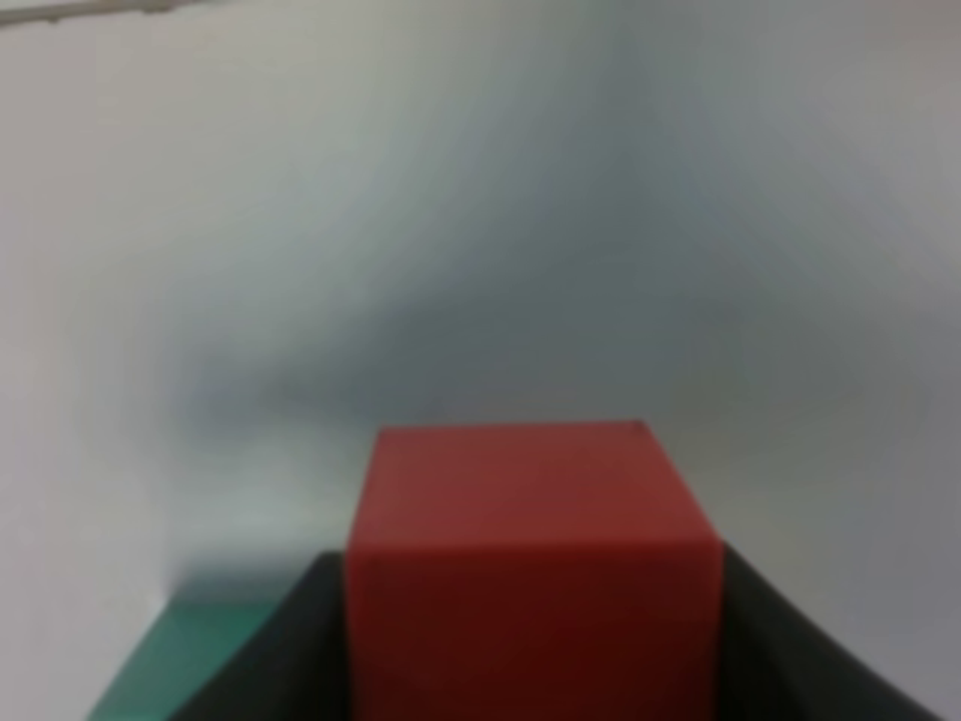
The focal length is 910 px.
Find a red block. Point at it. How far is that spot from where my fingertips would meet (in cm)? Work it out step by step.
Where the fingertips would meet: pixel (502, 589), depth ≈ 12.0 cm
Red block: pixel (535, 564), depth ≈ 9.8 cm
Forward = object depth - fingertip depth = 9.8 - 12.0 = -2.2 cm
Right of the fingertips ≈ 0.3 cm
Down from the fingertips ≈ -0.8 cm
Straight-line distance = sqrt(forward^2 + right^2 + down^2) = sqrt((-2.2)^2 + 0.3^2 + (-0.8)^2) = 2.4 cm
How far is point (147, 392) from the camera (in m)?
0.170
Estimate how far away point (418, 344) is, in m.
0.168
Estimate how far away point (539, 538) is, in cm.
10.0
